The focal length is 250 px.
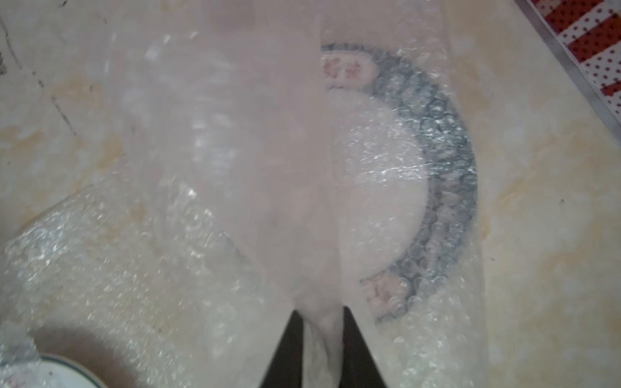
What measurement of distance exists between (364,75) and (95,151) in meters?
0.23

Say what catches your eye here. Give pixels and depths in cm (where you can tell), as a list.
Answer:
- dark-rimmed plate (445, 167): 17.3 cm
- bubble wrap sheet (267, 158)

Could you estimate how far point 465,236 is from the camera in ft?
0.58

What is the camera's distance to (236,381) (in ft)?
0.64

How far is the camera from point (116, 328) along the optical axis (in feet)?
0.68

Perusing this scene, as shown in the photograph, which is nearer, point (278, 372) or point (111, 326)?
point (278, 372)

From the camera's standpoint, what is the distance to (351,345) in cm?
7.2

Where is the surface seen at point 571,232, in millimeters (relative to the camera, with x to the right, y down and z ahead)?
(185, 25, 174)

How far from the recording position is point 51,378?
0.21 meters

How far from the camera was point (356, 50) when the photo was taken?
0.18 meters

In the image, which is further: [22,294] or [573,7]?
[22,294]

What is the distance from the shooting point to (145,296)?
20.5 centimetres

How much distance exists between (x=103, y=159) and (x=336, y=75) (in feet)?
0.67

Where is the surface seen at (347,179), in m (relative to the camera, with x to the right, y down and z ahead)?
(0.027, -0.011, 0.183)

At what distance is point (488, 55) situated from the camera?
0.18 meters

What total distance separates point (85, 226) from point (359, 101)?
0.24m

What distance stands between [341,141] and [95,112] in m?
0.21

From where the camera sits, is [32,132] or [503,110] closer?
[503,110]
